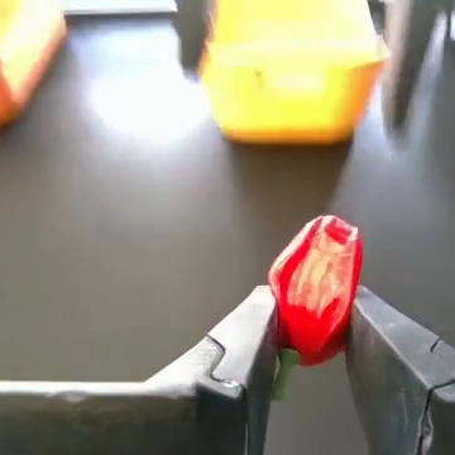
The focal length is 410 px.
<question>What's the real length of the red pepper, longest dimension? (Unit: meters) No need to be exact.</question>
<answer>Approximately 0.04m</answer>
<question>Would the red pepper make it through a 0.01m-wide passage? Yes or no?</question>
<answer>No</answer>
<question>What depth does the camera see the red pepper at? (Unit: meters) No need to be exact.</question>
<answer>Approximately 0.10m</answer>
